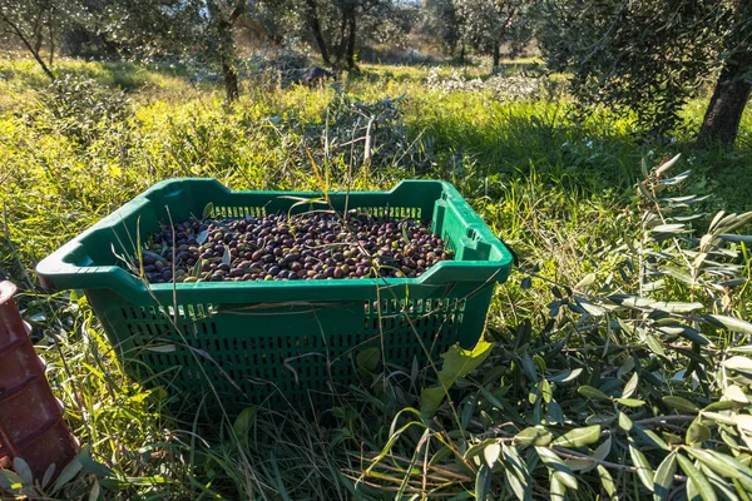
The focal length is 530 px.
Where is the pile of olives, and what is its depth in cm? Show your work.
Pixel: (292, 249)
Edge pixels: (142, 252), (445, 247)
Span in pixels = √((445 − 142)² + (252 − 247)²) = 303 px
Physical span ≈ 44.2 cm
Depth = focal length × physical span ÷ span in pixels = 530 × 44.2 ÷ 303 = 77.3 cm
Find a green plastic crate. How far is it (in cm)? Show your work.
Pixel: (281, 315)
Edge pixels: (44, 284), (503, 281)
Span in pixels = √((503 − 44)² + (284 − 281)²) = 459 px
Physical span ≈ 55.7 cm
Depth = focal length × physical span ÷ span in pixels = 530 × 55.7 ÷ 459 = 64.3 cm
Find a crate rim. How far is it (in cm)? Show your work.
Pixel: (130, 283)
Edge pixels: (40, 261), (506, 249)
Span in pixels = √((506 − 40)² + (261 − 249)²) = 466 px
Physical span ≈ 50.0 cm
Depth = focal length × physical span ÷ span in pixels = 530 × 50.0 ÷ 466 = 56.9 cm
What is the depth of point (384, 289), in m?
0.602
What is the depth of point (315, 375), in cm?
67.0
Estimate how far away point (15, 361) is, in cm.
52.5
